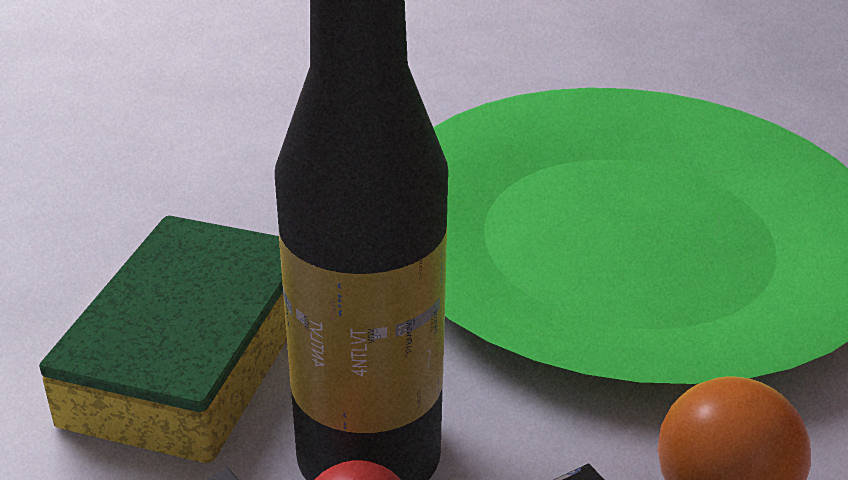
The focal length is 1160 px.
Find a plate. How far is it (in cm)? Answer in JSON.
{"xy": [644, 235], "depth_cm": 60.0}
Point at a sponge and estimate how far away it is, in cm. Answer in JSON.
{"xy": [173, 341], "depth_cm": 48.0}
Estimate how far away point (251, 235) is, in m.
0.542
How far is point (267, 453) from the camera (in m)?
0.478
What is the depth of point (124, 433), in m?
0.475
